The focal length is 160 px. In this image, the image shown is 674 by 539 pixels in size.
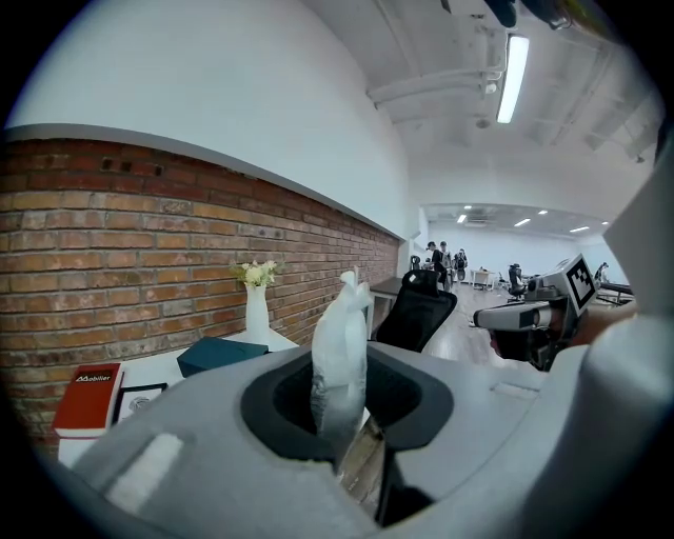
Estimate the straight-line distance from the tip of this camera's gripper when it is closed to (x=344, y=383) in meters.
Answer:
0.03

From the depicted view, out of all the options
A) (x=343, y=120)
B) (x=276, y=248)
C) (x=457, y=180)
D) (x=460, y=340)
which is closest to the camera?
(x=276, y=248)

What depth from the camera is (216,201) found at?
1.633 ft

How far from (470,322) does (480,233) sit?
14.636ft

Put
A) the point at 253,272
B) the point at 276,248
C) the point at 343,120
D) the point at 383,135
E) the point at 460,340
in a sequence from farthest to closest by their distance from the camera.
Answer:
the point at 460,340, the point at 383,135, the point at 343,120, the point at 276,248, the point at 253,272

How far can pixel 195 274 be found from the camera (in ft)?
1.52

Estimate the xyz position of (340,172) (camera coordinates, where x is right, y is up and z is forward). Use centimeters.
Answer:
(0.4, 59.6, 91.4)

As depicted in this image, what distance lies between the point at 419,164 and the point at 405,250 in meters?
1.69

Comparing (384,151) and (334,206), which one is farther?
(384,151)

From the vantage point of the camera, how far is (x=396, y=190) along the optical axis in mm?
1976

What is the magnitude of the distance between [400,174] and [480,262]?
5.30m

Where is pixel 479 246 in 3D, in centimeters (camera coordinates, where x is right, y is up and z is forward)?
(530.6, 75.0, 487.6)

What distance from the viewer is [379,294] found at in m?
1.64

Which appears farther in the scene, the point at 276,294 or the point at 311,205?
the point at 311,205

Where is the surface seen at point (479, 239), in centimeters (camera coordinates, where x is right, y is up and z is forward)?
(532.0, 103.4, 486.7)

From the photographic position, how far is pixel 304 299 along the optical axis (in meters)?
0.96

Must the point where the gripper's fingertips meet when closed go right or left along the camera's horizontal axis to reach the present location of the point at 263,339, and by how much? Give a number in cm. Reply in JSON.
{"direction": "left", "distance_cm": 31.2}

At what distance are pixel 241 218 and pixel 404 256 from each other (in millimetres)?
2734

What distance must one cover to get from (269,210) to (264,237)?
13.4 centimetres

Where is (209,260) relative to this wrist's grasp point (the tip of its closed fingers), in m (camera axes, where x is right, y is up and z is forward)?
(-0.505, 0.076, 0.393)

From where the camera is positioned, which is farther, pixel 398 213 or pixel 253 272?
pixel 398 213

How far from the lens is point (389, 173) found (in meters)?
1.70

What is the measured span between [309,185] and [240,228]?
1.227ft

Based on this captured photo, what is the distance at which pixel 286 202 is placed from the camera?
779 mm

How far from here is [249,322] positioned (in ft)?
1.79

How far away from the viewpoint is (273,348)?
0.54 m

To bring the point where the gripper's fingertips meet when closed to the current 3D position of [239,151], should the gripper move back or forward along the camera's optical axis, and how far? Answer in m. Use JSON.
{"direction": "forward", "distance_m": 0.309}
